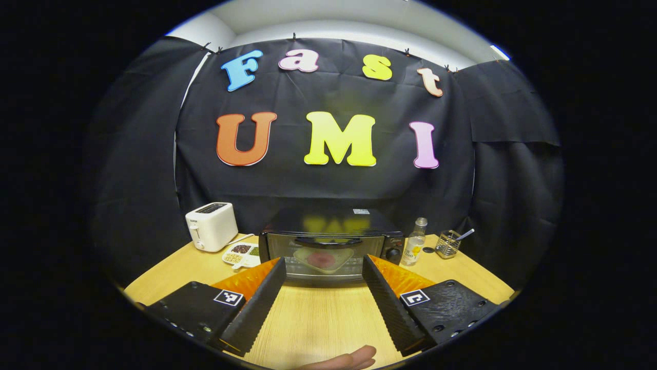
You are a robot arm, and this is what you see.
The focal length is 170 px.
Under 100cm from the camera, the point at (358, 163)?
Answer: Yep.
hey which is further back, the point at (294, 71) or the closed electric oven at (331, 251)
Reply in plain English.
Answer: Looking at the point at (294, 71) and the closed electric oven at (331, 251), the one further back is the point at (294, 71).
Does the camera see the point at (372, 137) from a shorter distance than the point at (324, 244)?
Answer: Nope.
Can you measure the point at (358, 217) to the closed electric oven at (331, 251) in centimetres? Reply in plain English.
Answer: In the real scene, the point at (358, 217) and the closed electric oven at (331, 251) are separated by 14.1cm, point to point.
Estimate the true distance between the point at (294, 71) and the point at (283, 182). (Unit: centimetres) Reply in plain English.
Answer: The segment joining the point at (294, 71) and the point at (283, 182) has a length of 65.9cm.
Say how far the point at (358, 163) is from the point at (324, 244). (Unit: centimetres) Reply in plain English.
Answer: The distance of the point at (358, 163) from the point at (324, 244) is about 50.9cm.
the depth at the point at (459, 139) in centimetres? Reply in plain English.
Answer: The point at (459, 139) has a depth from the camera of 68.6cm.
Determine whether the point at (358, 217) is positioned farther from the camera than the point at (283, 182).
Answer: Nope.
